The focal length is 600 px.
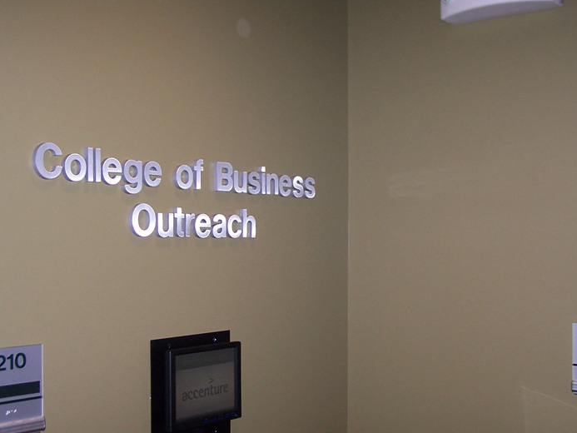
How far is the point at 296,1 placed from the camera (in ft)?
8.89

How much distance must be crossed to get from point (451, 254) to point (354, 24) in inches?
48.2

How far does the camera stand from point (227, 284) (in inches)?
92.8

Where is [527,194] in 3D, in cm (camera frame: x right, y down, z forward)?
(96, -9, 238)

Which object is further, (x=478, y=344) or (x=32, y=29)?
(x=478, y=344)

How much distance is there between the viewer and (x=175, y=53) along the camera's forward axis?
2.20 m

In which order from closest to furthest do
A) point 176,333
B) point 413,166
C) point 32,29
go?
1. point 32,29
2. point 176,333
3. point 413,166

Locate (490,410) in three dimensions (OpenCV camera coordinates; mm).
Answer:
(835, 802, 2441)

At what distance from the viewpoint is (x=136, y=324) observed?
205 centimetres

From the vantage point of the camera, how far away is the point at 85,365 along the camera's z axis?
6.29ft

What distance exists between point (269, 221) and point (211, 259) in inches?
13.8

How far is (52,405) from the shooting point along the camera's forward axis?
1.83 m

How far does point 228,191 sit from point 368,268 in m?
0.87

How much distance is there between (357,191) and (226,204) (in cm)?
81

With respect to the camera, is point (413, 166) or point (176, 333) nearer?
point (176, 333)

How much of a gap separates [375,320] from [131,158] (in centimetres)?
139

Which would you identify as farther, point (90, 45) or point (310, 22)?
point (310, 22)

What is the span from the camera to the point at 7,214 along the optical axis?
1.75 meters

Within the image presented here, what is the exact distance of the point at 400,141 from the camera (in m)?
2.75

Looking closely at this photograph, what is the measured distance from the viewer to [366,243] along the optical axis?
287 centimetres

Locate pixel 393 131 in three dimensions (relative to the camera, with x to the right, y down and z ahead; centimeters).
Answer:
(49, -39, 278)

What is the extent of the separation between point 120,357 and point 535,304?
1.58m

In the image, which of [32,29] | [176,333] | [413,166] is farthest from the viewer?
[413,166]
